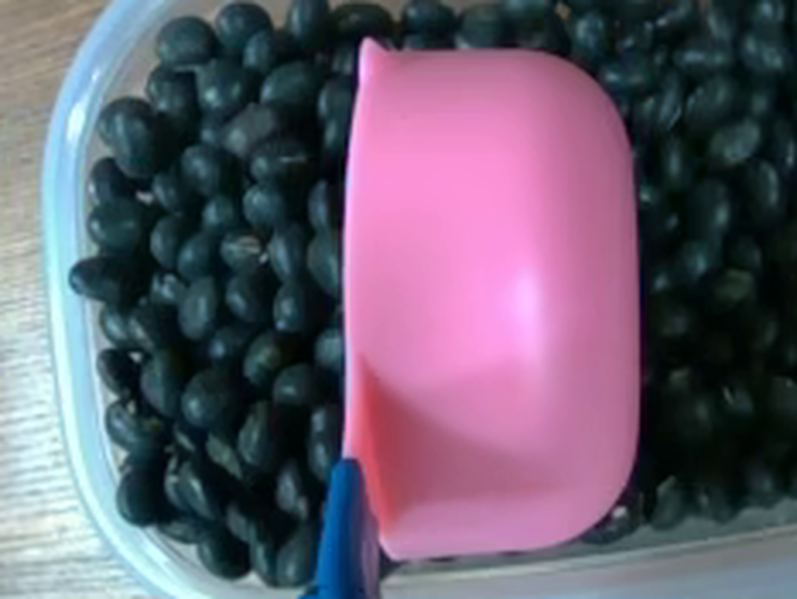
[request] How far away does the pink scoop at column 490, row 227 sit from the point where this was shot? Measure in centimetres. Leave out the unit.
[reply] 12.8
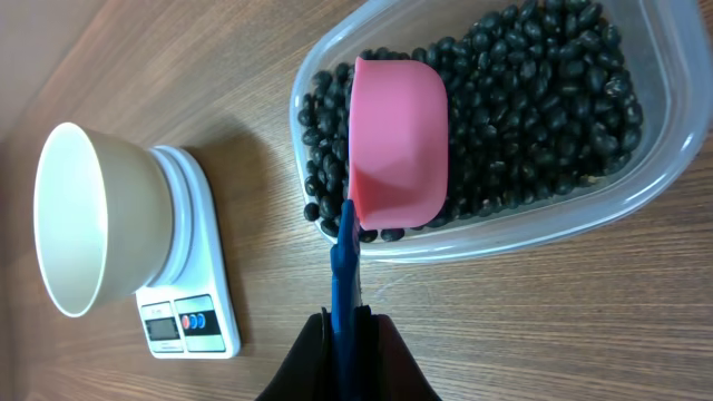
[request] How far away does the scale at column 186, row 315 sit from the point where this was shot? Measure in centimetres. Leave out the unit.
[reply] 35.2
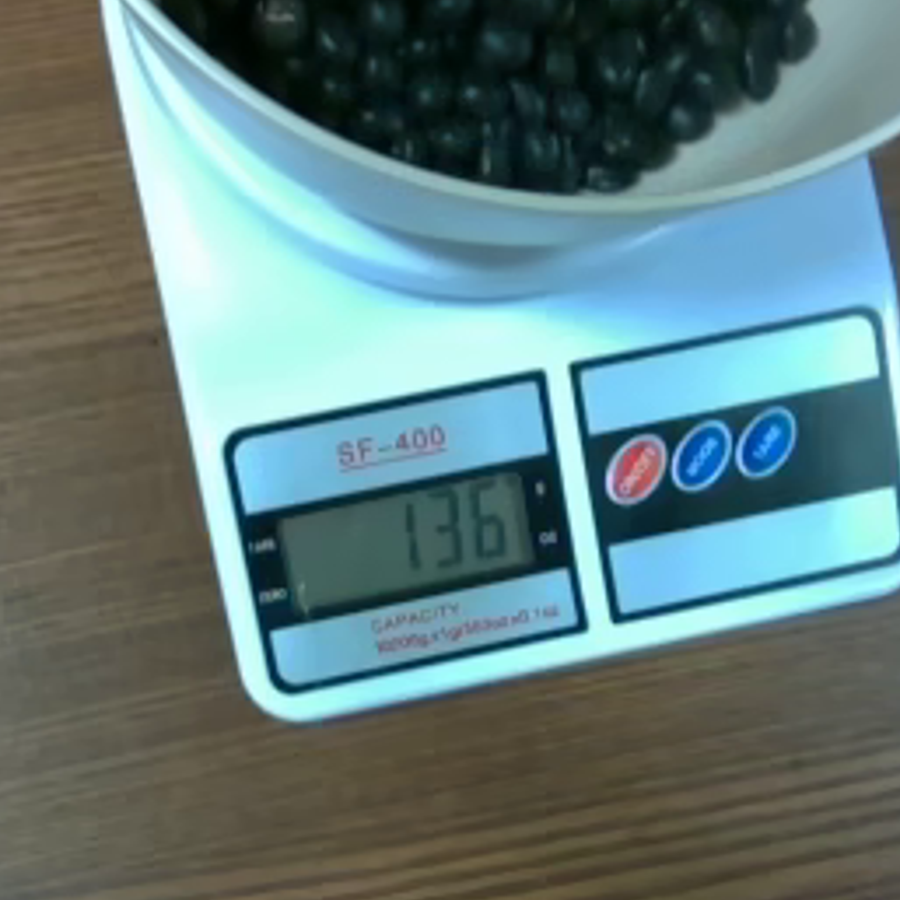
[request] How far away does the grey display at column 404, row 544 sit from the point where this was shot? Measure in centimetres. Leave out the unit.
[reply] 23.6
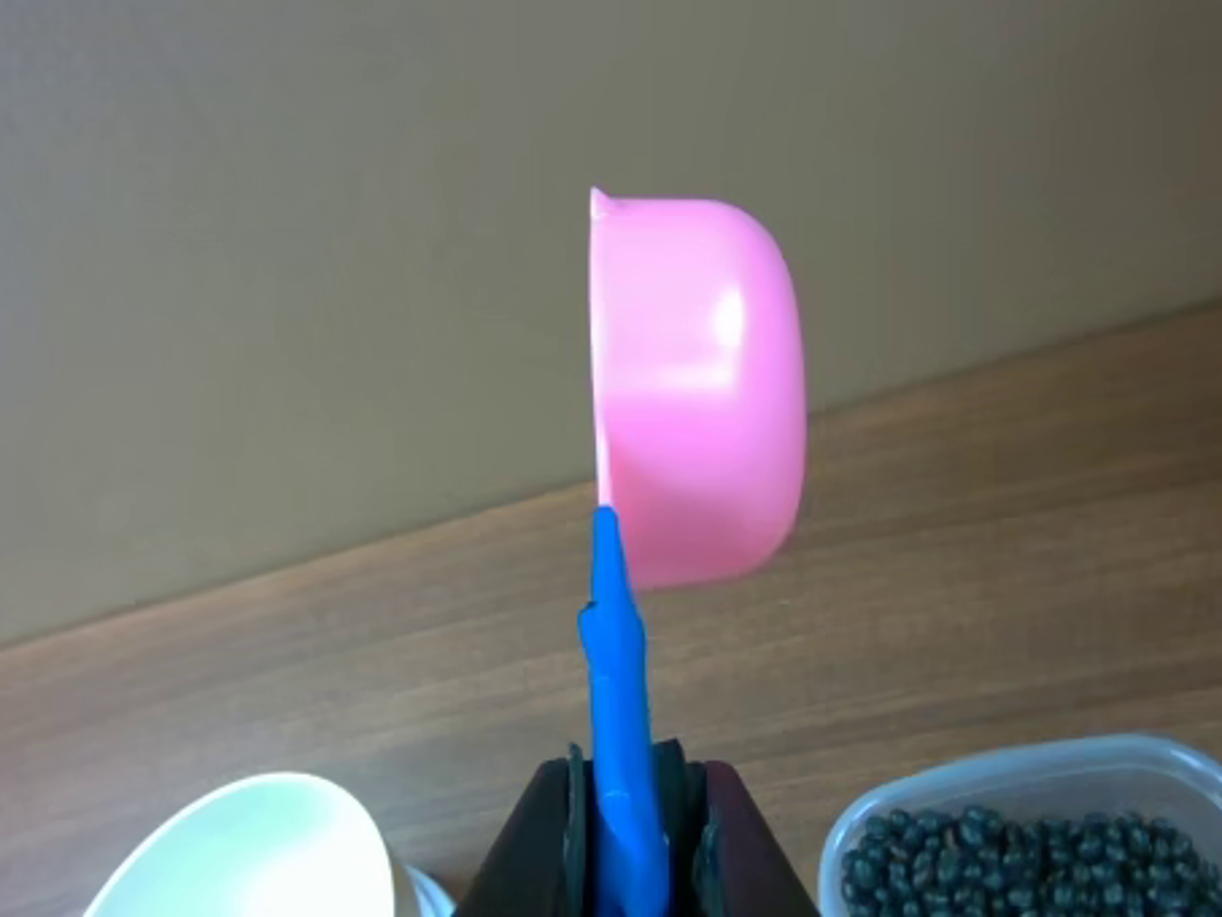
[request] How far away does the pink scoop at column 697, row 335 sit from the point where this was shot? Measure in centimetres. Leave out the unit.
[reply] 12.9
